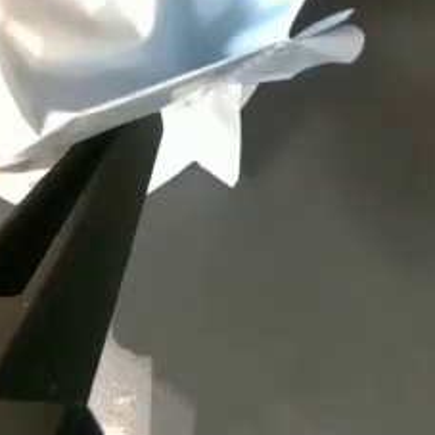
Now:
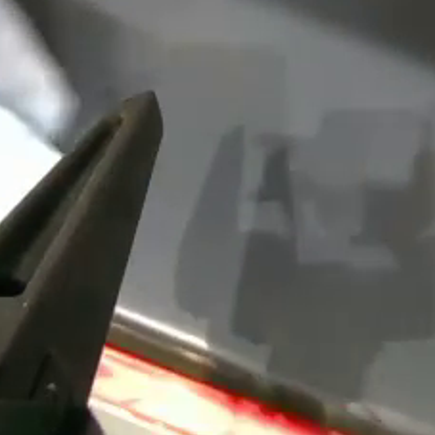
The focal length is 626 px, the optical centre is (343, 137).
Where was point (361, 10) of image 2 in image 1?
[198, 319]
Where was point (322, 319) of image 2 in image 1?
out of view
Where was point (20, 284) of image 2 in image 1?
on the gripper
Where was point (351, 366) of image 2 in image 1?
out of view
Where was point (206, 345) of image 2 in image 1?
out of view
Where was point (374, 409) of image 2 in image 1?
out of view
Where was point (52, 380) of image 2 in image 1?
on the gripper
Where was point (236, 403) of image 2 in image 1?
out of view
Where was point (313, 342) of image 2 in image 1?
out of view
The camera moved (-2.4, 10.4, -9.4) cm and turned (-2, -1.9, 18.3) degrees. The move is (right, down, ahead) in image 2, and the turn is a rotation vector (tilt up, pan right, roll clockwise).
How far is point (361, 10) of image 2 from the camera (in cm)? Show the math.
Same point in image 1: (198, 319)
Lens distortion: small
Corrected for the turn = (198, 319) rotated by (2, 1.9, -18.3) degrees = (281, 327)
Shift in y = 327 − 10 = 317 px
Pixels from centre = 327 − 137 = 190 px
Depth = (focal length × move down − pixels from centre × move ahead) / shift = (626 × 10.4 − 190 × (-9.4)) / 317 = (6510.4 − (-1786)) / 317 = 8296.4 / 317 = 26.2 cm
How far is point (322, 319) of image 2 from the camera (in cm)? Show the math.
Same point in image 1: out of view, so can't triangulate
Depth ≈ 21.0 cm
